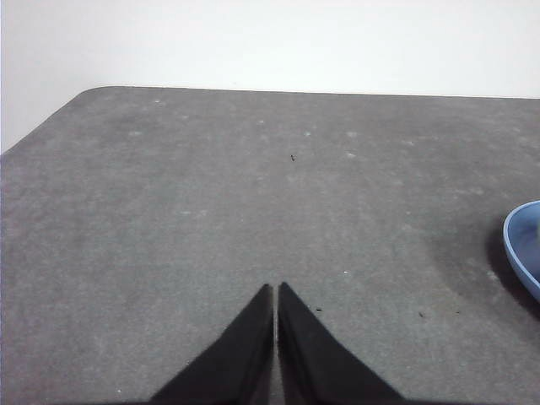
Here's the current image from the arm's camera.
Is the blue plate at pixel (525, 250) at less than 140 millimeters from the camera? nope
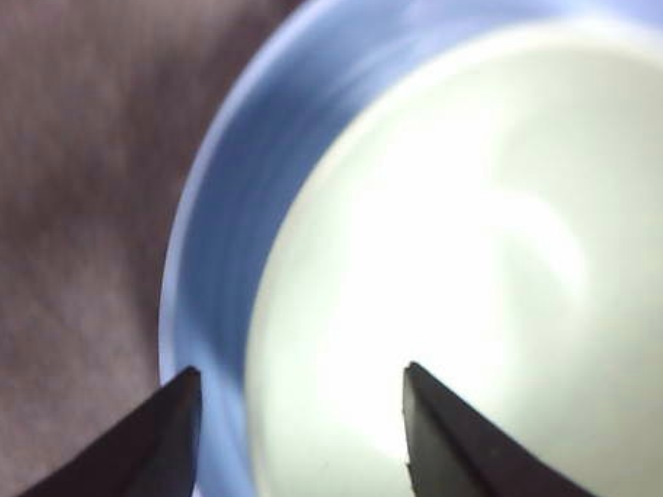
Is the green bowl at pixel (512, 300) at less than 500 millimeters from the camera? yep
